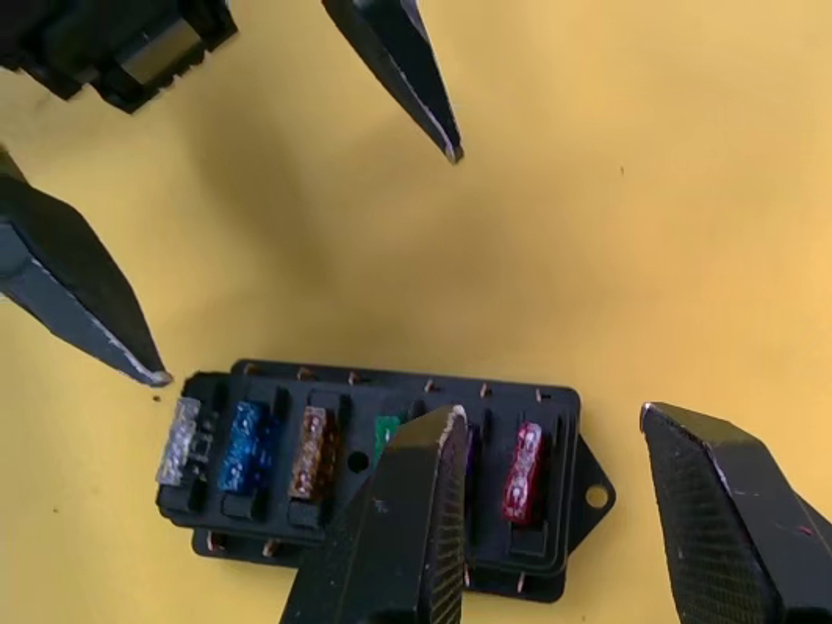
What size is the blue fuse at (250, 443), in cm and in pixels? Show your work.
Real size ≈ 2.0 cm
Endpoints: (238, 493), (260, 403)
Size in the image = √((260 − 238)² + (493 − 403)²) = 93 px
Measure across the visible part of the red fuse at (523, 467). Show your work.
Real size ≈ 2.1 cm
Endpoints: (516, 522), (529, 423)
Size in the image = √((529 − 516)² + (522 − 423)²) = 100 px
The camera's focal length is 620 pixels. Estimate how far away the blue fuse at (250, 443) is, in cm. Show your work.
Depth = focal length × real size ÷ size in the image = 620 × 2.0 ÷ 93 = 13.3 cm
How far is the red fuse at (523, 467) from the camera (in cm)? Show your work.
Depth = focal length × real size ÷ size in the image = 620 × 2.1 ÷ 100 = 13.0 cm
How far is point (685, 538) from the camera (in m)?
0.083
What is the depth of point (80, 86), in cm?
13.3
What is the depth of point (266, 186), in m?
0.181
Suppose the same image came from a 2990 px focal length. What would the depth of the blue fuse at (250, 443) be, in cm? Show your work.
Depth = focal length × real size ÷ size in the image = 2990 × 2.0 ÷ 93 = 64.3 cm
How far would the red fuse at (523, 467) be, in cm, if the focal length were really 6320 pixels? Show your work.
Depth = focal length × real size ÷ size in the image = 6320 × 2.1 ÷ 100 = 132.7 cm
